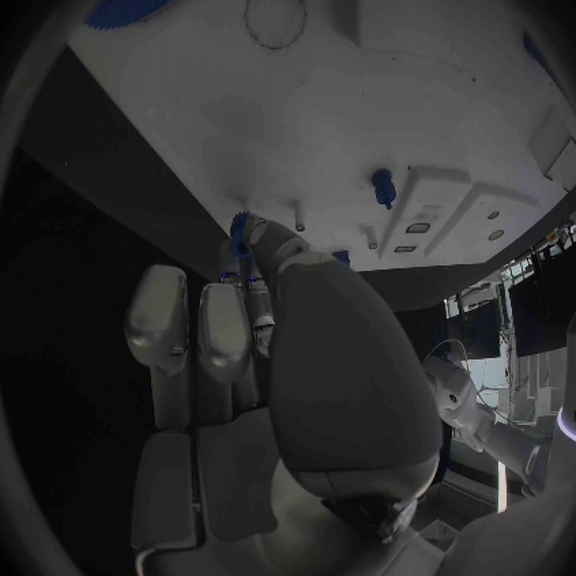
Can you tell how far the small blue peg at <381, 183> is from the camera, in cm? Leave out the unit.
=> 10.6
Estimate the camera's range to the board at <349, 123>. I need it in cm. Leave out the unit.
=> 8.1
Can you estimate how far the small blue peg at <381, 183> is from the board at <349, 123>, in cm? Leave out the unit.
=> 4.2
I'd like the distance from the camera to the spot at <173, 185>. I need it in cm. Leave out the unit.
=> 11.4
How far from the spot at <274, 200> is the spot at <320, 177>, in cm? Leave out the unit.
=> 3.9
